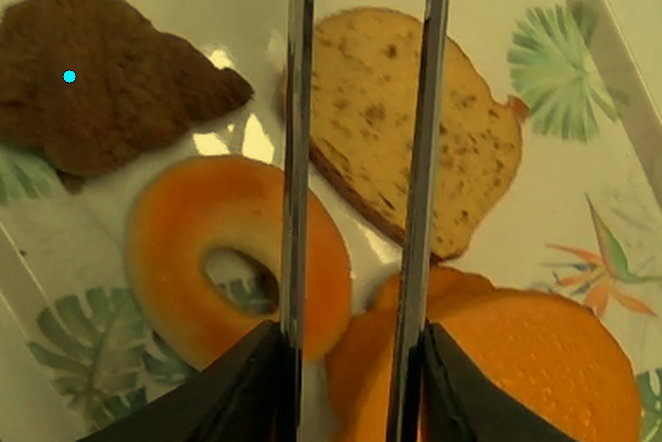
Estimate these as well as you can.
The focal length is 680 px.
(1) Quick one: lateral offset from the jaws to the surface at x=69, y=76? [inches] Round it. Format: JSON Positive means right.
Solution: {"right_in": -4}
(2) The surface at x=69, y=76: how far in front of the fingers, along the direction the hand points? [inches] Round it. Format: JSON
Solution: {"estimate_in": 4}
